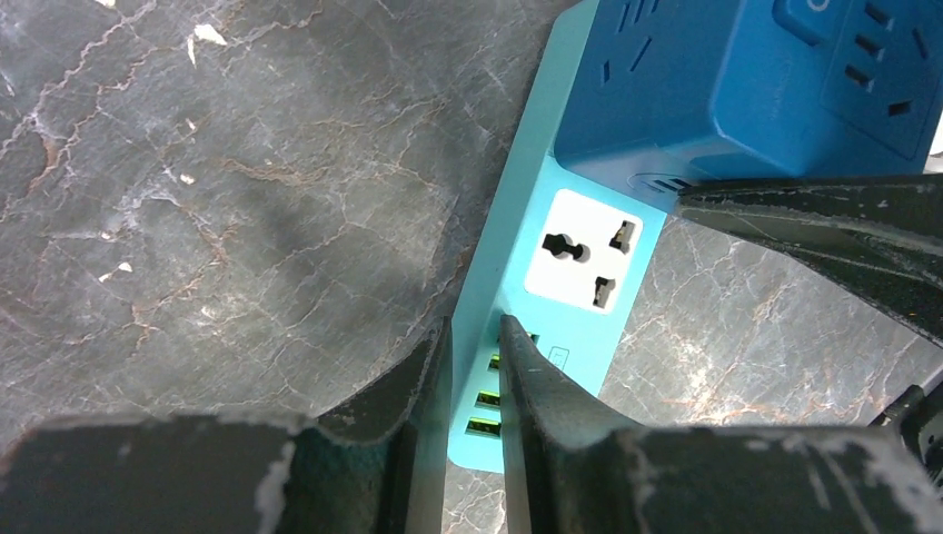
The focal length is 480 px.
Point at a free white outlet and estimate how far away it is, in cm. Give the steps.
Pixel: (584, 247)
Edges: (565, 303), (601, 202)
Size in pixels = sqrt((601 - 565)^2 + (303 - 202)^2) = 107 px
Real size: about 3.3 cm
Depth = focal length * real size / size in pixels = 480 * 3.3 / 107 = 14.8 cm
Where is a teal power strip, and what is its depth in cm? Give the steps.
Pixel: (574, 333)
Edges: (487, 219), (644, 273)
Size in pixels = sqrt((644 - 487)^2 + (273 - 219)^2) = 166 px
Real size: about 5.5 cm
Depth = focal length * real size / size in pixels = 480 * 5.5 / 166 = 15.9 cm
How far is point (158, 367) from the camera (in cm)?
14.8
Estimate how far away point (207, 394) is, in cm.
15.4
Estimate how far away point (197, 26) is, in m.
0.137
